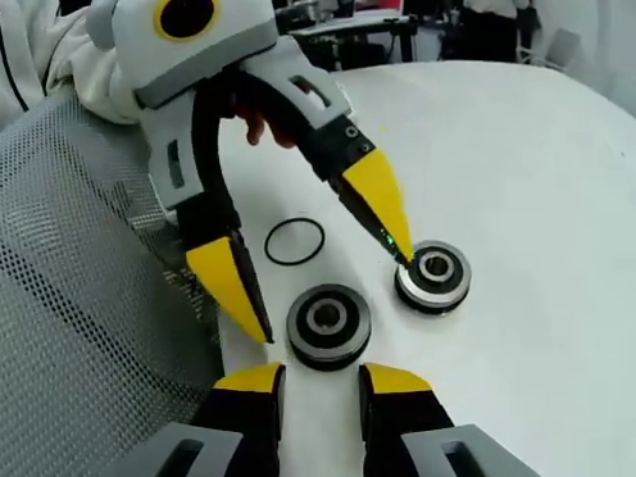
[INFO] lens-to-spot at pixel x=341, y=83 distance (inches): 17
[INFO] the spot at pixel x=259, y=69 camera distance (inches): 4
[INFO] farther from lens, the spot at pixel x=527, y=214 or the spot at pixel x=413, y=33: spot at pixel x=413, y=33
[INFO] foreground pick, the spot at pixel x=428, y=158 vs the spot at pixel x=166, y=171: spot at pixel x=166, y=171
